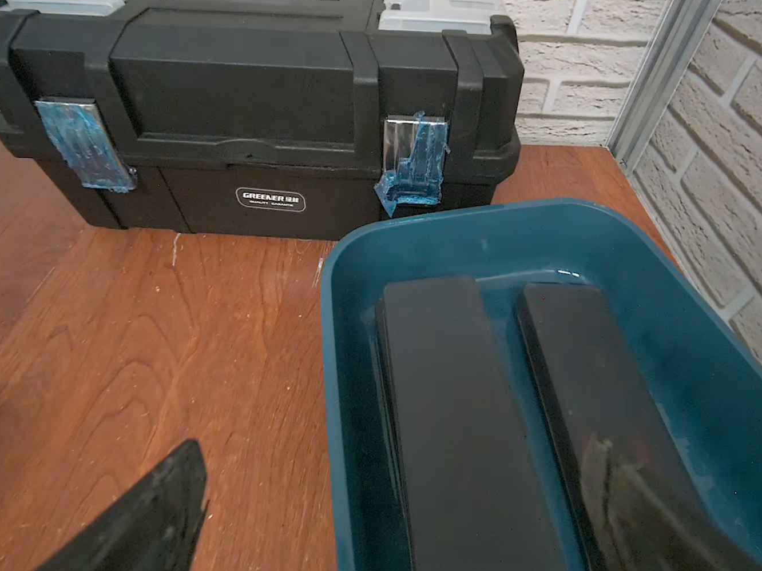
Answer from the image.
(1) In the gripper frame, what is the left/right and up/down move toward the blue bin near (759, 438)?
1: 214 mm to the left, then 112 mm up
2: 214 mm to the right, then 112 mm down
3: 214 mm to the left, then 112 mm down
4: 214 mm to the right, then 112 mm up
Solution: 2: 214 mm to the right, then 112 mm down
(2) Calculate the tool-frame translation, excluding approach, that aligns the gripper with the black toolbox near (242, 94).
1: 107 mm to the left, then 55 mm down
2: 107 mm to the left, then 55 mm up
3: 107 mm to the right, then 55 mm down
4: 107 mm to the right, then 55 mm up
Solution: 2: 107 mm to the left, then 55 mm up
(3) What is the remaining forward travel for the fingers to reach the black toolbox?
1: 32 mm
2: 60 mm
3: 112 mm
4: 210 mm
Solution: 4: 210 mm
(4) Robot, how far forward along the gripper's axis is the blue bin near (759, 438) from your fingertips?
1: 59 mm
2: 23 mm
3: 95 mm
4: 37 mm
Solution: 3: 95 mm
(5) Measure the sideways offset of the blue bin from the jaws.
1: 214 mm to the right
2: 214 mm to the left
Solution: 1: 214 mm to the right
